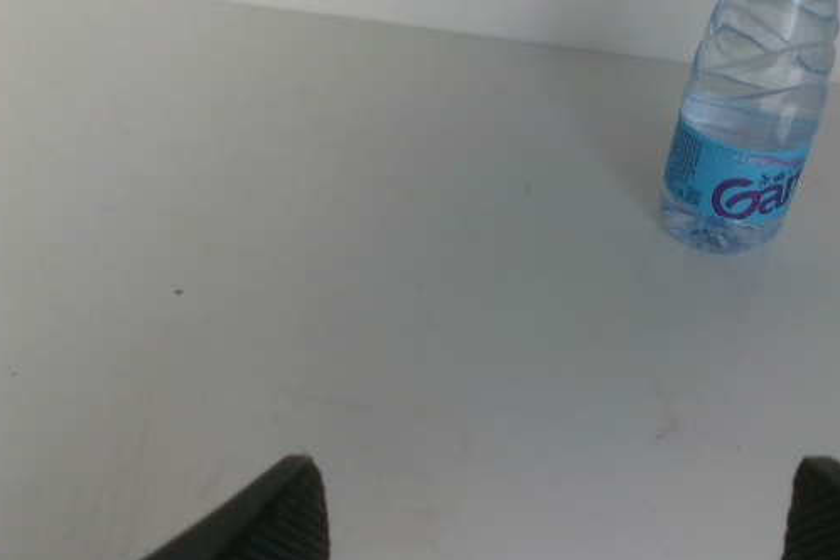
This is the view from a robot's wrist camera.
distance gripper fingertips→the bottle (millimetres)? Roughly is fine. Reply in plain English.
Answer: Around 280mm to the bottle.
